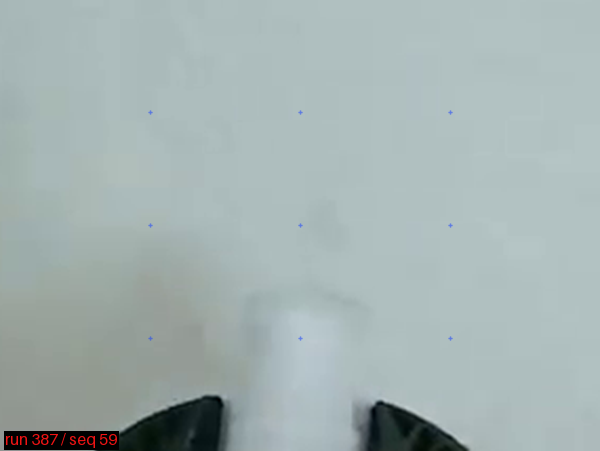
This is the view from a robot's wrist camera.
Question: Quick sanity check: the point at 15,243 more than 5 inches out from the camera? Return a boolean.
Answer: true

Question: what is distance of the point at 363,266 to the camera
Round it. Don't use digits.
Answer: seven inches

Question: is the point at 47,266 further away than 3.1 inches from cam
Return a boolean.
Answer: true

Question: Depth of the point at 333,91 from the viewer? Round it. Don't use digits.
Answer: seven inches

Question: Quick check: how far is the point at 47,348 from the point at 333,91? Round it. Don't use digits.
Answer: three inches

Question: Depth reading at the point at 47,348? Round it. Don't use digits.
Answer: seven inches

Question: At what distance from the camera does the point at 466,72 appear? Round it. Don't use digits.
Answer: seven inches

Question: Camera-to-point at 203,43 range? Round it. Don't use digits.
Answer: seven inches

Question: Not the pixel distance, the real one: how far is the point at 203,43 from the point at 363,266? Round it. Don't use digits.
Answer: two inches

